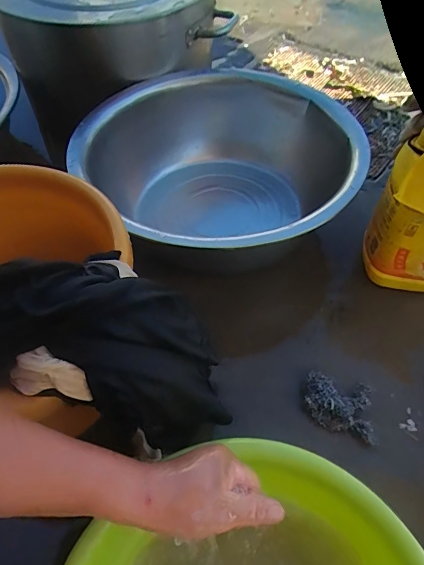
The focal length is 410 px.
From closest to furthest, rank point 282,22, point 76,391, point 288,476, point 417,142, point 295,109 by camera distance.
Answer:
point 76,391 → point 288,476 → point 417,142 → point 295,109 → point 282,22

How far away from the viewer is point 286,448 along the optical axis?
42.9 centimetres

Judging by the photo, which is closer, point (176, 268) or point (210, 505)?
point (210, 505)

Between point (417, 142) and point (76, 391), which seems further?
point (417, 142)

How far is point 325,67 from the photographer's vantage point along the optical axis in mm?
1272

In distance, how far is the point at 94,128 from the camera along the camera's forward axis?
0.821 meters

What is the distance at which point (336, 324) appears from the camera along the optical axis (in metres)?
0.698

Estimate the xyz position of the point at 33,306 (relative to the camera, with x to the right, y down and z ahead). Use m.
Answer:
(-0.145, 0.020, 0.329)

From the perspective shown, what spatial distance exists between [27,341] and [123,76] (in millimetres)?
800

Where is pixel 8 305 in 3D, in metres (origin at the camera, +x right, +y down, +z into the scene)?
(-0.166, 0.019, 0.330)

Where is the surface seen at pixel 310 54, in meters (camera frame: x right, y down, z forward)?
(0.323, -0.746, 1.330)

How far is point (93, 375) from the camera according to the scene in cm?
35.6

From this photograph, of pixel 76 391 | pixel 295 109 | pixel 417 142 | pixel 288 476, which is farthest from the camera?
pixel 295 109

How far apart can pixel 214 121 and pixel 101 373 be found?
69.9 centimetres

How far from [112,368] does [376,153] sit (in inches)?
36.51

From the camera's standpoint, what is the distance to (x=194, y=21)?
0.872m

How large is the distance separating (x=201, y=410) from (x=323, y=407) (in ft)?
0.808

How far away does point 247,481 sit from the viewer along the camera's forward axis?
13.58 inches

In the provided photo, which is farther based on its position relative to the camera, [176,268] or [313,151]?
[313,151]

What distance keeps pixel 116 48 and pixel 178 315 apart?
2.401 ft

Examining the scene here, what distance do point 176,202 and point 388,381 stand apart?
563 mm

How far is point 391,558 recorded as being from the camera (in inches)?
15.25

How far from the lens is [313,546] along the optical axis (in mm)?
442
